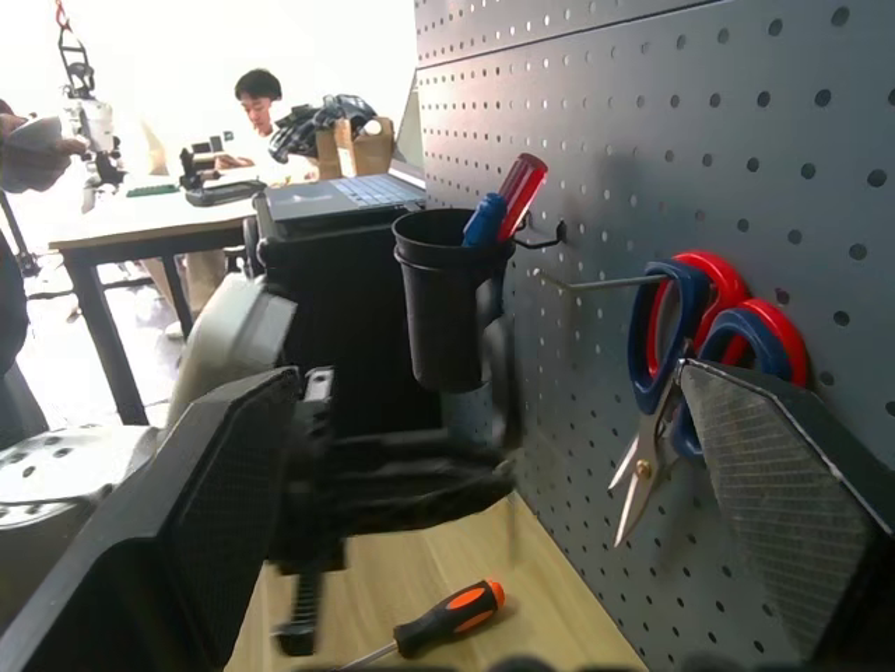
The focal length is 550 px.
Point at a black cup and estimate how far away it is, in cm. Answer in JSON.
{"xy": [448, 296], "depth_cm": 34.9}
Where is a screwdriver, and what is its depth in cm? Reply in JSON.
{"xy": [418, 633], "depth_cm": 38.0}
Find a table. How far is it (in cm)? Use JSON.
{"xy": [558, 625], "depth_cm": 39.2}
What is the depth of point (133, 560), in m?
0.06
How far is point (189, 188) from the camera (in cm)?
135.0
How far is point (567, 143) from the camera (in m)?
0.33
